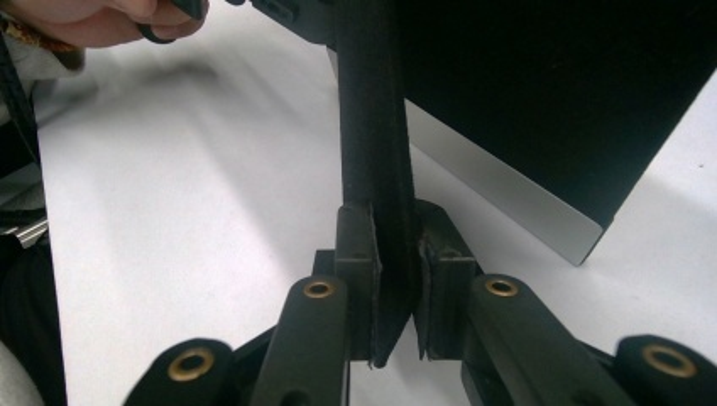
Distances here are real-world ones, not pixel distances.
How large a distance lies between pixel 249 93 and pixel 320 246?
0.406 ft

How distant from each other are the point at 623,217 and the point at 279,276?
0.457 ft

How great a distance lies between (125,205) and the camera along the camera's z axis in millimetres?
189

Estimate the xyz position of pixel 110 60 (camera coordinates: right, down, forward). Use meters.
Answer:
(-0.191, -0.110, 0.282)

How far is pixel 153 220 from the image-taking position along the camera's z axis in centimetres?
18.0

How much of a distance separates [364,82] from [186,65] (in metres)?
0.222

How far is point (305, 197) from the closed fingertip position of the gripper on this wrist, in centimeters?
7.1

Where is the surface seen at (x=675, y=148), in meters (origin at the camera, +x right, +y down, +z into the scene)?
(0.138, -0.024, 0.159)

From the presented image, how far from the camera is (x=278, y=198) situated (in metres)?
0.176

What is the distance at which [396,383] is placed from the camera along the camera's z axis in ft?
0.400

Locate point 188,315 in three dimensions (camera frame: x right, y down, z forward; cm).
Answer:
(-6.8, 4.5, 14.7)

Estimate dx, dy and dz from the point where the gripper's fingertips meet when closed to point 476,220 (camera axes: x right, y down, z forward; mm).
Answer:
(40, 1, 41)

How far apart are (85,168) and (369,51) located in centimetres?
20.4

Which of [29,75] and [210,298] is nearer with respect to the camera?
[210,298]

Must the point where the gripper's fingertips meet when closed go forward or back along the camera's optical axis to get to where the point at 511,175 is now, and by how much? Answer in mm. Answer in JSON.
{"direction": "forward", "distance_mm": 24}

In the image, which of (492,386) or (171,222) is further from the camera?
(171,222)

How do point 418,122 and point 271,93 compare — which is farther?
point 271,93

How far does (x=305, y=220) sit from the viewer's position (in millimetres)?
166

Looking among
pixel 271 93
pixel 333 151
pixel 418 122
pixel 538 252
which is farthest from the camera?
pixel 271 93

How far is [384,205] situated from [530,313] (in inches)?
1.65

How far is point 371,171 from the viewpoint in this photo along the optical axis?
9.4 centimetres

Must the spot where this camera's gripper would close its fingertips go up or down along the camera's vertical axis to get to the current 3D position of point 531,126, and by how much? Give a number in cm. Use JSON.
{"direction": "up", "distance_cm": 3.1}

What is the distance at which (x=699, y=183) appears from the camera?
0.483ft

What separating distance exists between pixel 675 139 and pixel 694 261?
0.062 m

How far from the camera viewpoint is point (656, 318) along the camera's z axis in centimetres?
12.1

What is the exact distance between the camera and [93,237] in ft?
0.590

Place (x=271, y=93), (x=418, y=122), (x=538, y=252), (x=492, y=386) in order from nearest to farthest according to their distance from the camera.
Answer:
(x=492, y=386)
(x=538, y=252)
(x=418, y=122)
(x=271, y=93)
